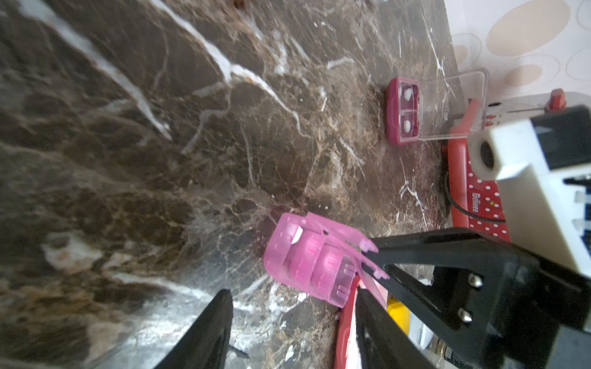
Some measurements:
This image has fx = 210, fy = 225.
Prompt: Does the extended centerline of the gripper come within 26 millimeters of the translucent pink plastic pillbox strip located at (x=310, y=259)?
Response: Yes.

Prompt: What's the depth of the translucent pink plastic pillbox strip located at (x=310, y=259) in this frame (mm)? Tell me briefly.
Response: About 125 millimeters.

